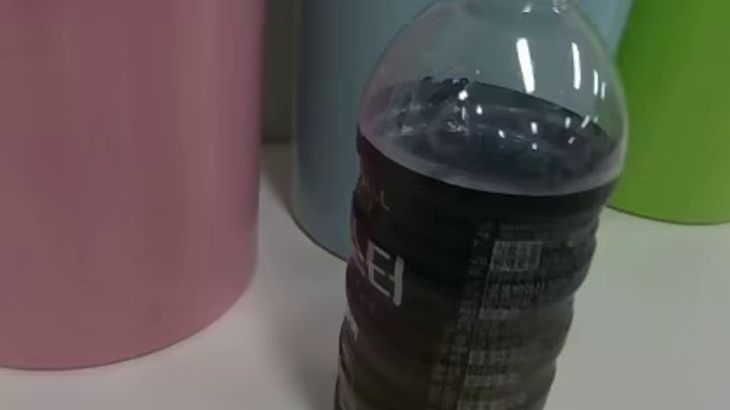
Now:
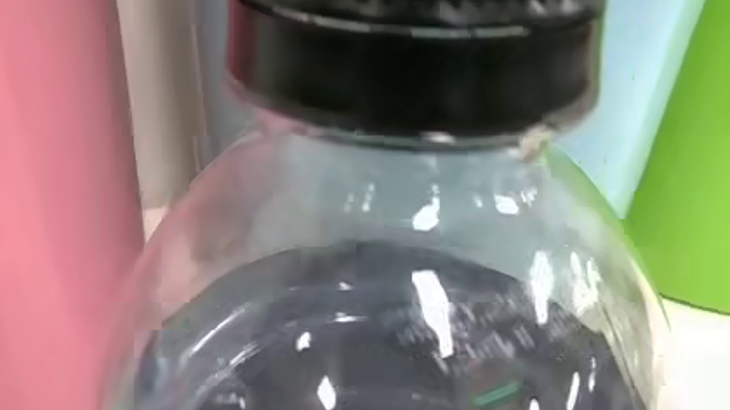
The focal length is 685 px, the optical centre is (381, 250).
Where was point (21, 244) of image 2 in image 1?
[216, 116]
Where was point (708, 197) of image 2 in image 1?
[651, 129]
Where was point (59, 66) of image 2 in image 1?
[248, 2]
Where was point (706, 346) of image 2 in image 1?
[653, 242]
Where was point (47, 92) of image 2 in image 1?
[241, 17]
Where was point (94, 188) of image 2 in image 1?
[251, 88]
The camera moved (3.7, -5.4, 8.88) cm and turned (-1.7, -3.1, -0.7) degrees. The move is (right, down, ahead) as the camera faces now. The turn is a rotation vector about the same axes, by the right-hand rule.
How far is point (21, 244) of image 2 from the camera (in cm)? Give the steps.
Same point in image 1: (216, 116)
Lens distortion: small
Corrected for the turn = (216, 116) rotated by (1.7, 3.1, 0.7) degrees = (256, 95)
Shift in x = 256 - 21 = 235 px
Pixels from centre = 256 - 381 = -125 px
Depth = (focal length * move right - pixels from centre * move ahead) / shift = (685 * 3.7 - (-125) * 8.88) / 235 = (2534.5 - (-1110)) / 235 = 3644.5 / 235 = 15.5 cm
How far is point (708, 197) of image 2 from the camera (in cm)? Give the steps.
Same point in image 1: (651, 129)
Lens distortion: small
Corrected for the turn = (651, 129) rotated by (1.7, 3.1, 0.7) degrees = (698, 108)
Shift in y = 108 - 197 = -89 px
Pixels from centre = 108 - 250 = -142 px
Depth = (focal length * move down - pixels from centre * move ahead) / shift = (685 * (-5.4) - (-142) * 8.88) / (-89) = (-3699 - (-1260.96)) / (-89) = -2438.04 / (-89) = 27.4 cm
